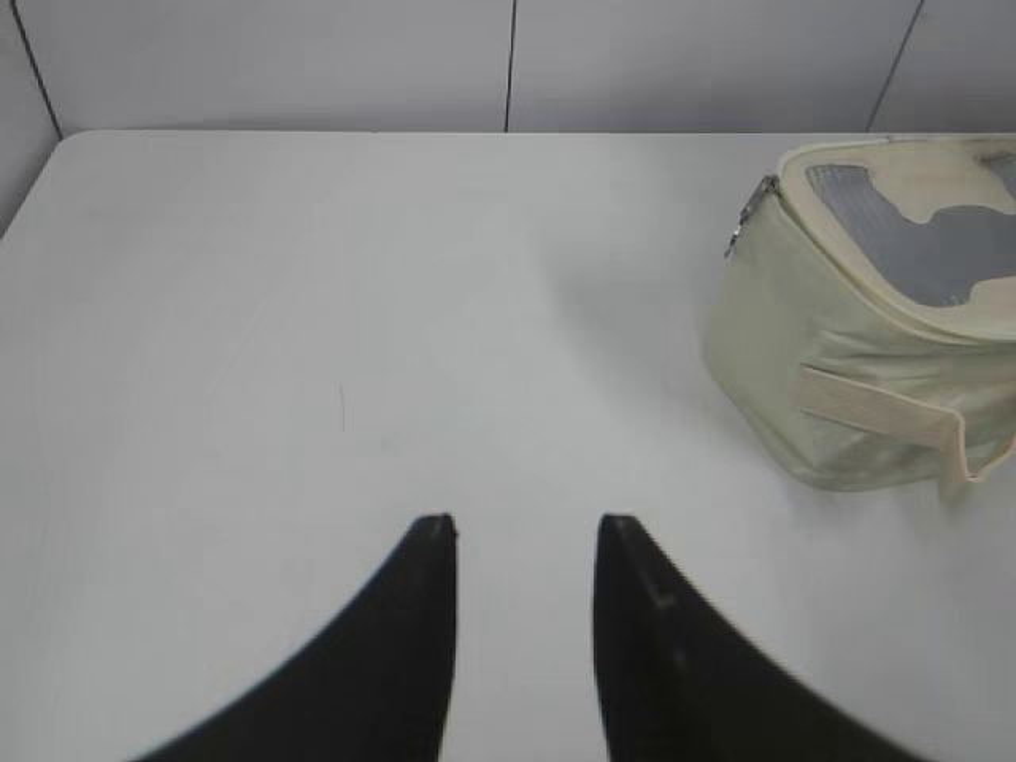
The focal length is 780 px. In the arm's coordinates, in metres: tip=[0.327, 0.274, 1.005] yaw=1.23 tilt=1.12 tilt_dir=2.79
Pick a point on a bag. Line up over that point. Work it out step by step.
Bag: pixel (865, 350)
Going straight down, the gripper lands: below the picture
Offset right in the picture ≈ 0.169 m
Offset up in the picture ≈ 0.200 m
Picture right, in the arm's axes = (cos(yaw), sin(yaw)) = (cos(1.23), sin(1.23)) = (0.334, 0.942)
Picture up, in the arm's axes = (-sin(yaw), cos(yaw)) = (-0.942, 0.334)
Move = offset right × picture right + offset up × picture up = 0.169 × (0.334, 0.942) + 0.200 × (-0.942, 0.334) = (-0.132, 0.226) m
New position = tip + move = (0.327, 0.274) + (-0.132, 0.226) = (0.195, 0.500) m
Length of the move = √((-0.132)² + 0.226²) = 0.262 m
Lined up to begin with (within 0.02 m)? 0.262 ≥ 0.02, so no
